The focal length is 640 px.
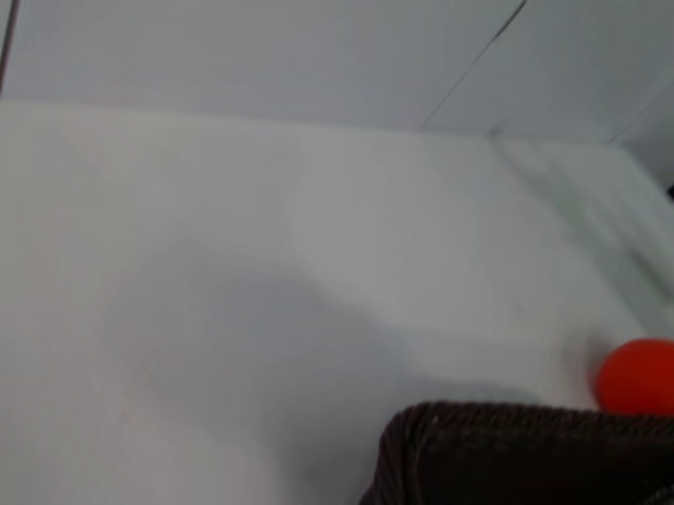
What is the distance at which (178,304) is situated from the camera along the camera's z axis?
0.362m

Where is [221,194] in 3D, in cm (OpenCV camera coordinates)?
(-7.2, -4.1, 42.8)

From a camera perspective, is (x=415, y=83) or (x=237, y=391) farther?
(x=415, y=83)

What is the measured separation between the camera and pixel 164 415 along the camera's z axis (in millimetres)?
321

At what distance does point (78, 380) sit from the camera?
312 mm

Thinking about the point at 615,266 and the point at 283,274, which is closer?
the point at 283,274

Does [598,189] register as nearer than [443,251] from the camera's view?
No

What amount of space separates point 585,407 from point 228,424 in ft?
0.896

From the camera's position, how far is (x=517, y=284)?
519 millimetres

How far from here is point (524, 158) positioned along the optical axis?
658mm

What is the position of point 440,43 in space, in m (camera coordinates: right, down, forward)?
(0.084, -0.161, 0.490)

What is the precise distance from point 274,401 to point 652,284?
434 mm

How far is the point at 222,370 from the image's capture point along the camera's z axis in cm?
35.0

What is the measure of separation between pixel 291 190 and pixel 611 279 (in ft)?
1.049

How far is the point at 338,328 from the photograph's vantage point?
406 mm

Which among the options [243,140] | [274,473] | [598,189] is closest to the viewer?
[274,473]

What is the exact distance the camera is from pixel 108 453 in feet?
0.978

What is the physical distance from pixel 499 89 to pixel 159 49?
1.011ft

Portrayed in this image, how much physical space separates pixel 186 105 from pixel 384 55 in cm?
15.0

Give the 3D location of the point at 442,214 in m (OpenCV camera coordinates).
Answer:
(0.093, -0.034, 0.531)

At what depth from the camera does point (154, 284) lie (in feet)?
1.190

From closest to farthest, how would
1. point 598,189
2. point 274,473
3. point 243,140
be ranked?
point 274,473 → point 243,140 → point 598,189

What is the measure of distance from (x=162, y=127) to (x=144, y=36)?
0.068 metres
